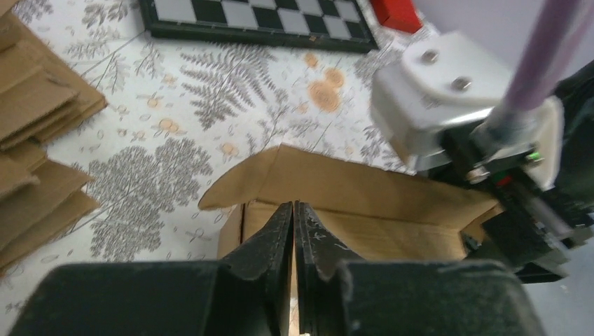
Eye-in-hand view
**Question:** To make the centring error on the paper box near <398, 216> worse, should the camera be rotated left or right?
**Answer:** left

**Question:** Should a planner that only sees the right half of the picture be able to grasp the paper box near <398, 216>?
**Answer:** yes

